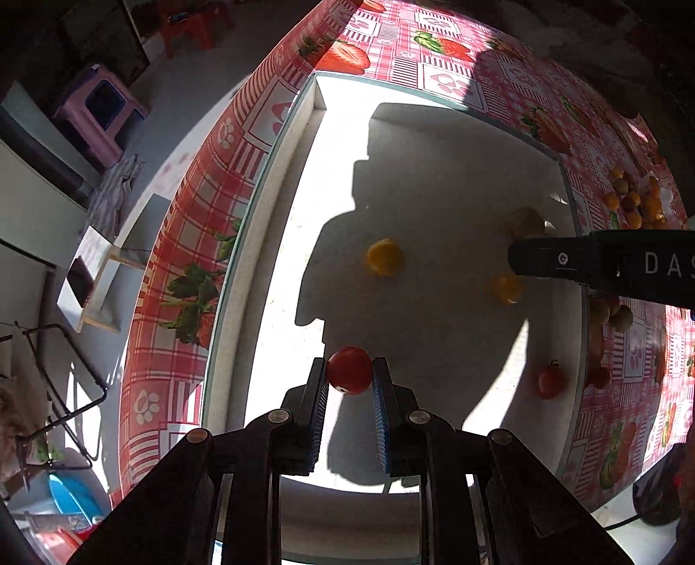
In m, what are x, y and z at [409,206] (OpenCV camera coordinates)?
(0.037, -0.056, 0.158)

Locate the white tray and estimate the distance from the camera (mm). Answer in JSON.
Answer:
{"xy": [278, 183], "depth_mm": 149}

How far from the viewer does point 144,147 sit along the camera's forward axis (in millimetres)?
755

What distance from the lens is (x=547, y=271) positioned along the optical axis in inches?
4.02

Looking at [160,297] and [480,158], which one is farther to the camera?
[480,158]

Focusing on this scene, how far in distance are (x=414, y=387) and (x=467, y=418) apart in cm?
4.1

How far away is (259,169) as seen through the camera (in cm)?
15.0

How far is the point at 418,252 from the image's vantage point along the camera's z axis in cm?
15.2

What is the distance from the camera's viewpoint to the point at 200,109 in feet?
2.672

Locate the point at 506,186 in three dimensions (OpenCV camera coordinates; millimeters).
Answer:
(122, -86, 172)

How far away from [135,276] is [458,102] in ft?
3.233

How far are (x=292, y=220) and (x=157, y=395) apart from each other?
0.399ft

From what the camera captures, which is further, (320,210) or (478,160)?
(478,160)

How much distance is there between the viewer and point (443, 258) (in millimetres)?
153

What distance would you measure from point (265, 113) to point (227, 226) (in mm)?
88

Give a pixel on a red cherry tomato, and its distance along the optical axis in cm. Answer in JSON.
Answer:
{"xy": [350, 370], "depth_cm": 11.7}

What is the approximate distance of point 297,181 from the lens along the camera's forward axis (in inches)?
6.07

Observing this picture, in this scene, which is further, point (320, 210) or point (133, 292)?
point (133, 292)

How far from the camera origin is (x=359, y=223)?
0.152 m
